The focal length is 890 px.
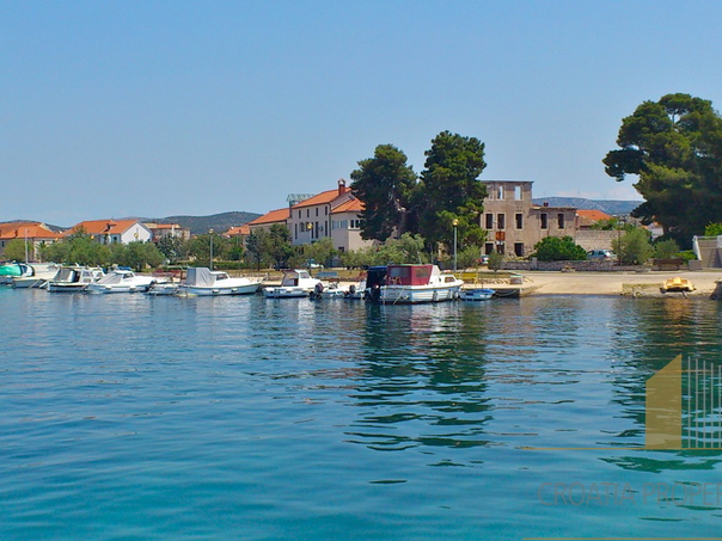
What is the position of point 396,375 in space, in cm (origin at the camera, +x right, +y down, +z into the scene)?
(88, 267, 2272)

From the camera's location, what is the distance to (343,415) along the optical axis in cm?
1686

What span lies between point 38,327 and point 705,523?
3499 centimetres

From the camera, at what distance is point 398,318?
144ft

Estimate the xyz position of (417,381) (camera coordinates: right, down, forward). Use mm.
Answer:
(1355, 2676, 21592)

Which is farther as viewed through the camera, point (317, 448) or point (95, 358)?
point (95, 358)

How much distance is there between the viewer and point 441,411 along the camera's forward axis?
17.3 m

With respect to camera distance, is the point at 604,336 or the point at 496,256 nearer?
the point at 604,336

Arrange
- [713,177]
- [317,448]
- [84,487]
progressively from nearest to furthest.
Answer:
[84,487]
[317,448]
[713,177]

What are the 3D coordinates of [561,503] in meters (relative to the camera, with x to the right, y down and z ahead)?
(2.38, 2.78, 10.82)

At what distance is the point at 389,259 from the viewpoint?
76.3m

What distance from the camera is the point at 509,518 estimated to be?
10.1 metres

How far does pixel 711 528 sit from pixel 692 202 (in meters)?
69.2

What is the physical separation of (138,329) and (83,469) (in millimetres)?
27020

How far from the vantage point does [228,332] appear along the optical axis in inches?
1436

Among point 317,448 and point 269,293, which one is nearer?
point 317,448

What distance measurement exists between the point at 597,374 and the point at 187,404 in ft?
34.2

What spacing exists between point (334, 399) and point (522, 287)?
4324 centimetres

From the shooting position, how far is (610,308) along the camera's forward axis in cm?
4756

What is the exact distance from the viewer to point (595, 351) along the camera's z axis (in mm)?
27790

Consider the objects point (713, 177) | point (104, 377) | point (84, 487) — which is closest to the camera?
point (84, 487)

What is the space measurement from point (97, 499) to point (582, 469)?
6.53 meters

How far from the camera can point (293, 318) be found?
146ft
